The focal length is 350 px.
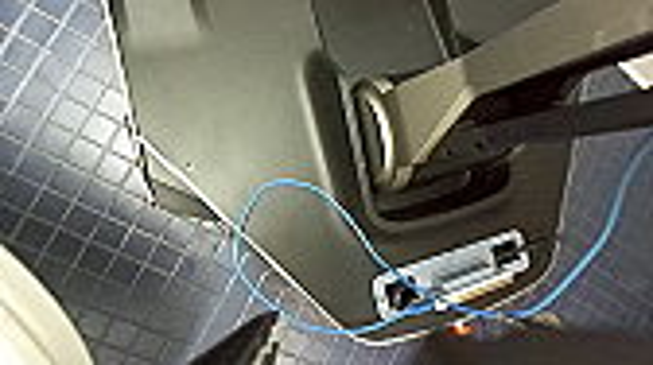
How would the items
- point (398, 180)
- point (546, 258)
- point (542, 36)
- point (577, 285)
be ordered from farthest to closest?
1. point (577, 285)
2. point (546, 258)
3. point (398, 180)
4. point (542, 36)

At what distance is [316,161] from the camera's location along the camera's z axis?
40.0 centimetres

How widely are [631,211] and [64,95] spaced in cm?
141.4

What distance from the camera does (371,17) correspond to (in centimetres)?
47.4

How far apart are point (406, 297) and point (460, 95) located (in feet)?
0.815

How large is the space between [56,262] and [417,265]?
2.002ft

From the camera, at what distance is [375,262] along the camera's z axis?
410mm

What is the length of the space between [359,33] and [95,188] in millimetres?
523

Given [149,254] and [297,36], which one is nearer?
[297,36]

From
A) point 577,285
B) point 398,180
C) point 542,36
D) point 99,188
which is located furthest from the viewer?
point 577,285

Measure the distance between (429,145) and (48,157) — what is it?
63.7cm

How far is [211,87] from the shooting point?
382 millimetres

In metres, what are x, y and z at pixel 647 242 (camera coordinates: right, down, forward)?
(0.962, 0.149, 1.023)

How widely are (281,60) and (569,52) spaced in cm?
29.1

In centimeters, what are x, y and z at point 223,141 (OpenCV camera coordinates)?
(-10.7, -5.5, 37.8)

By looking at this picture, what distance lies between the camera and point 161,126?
0.365 metres

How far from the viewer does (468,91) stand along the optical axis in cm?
25.1

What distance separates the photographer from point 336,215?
40.3 cm

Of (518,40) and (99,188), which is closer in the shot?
(518,40)

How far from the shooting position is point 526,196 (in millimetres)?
472

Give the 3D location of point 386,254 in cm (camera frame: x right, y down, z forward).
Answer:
(7.7, 7.3, 41.2)

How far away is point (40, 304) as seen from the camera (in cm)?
25.9

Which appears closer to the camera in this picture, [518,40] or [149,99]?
[518,40]
